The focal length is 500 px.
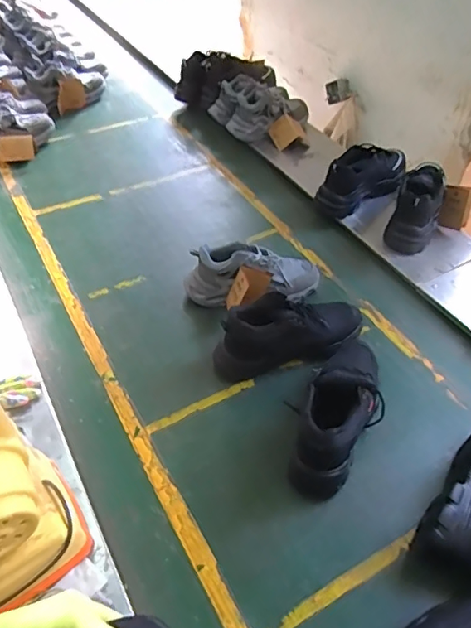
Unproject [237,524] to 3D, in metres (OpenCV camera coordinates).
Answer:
(0.003, 0.333, 0.796)

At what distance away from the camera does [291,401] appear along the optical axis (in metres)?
0.906

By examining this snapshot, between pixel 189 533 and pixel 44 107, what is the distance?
4.522ft

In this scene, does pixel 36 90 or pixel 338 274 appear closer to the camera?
pixel 338 274

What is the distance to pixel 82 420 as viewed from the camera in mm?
895

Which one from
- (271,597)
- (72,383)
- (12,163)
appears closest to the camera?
(271,597)

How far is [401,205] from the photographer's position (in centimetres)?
117.1

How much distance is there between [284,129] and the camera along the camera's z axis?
1.505 meters

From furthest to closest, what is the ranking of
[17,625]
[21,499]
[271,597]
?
[271,597] > [21,499] > [17,625]

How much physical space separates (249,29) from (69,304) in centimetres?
151.6

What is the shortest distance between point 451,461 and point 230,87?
47.96 inches

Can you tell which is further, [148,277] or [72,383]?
[148,277]

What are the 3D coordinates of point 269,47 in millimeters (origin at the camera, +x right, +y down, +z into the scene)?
(133, -1054, 1987)

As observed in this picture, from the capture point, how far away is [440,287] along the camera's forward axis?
1.132 meters

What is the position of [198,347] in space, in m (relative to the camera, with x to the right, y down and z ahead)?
(-0.077, 0.070, 1.049)

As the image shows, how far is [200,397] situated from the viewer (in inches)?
37.41

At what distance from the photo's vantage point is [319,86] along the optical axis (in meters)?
1.799

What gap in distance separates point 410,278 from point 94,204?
82.7 centimetres

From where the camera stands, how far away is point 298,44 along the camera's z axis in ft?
6.220

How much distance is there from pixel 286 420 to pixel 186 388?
0.204 metres

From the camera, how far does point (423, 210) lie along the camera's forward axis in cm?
115.0

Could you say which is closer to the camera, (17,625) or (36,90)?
(17,625)

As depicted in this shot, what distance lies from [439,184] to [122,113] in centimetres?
112.6
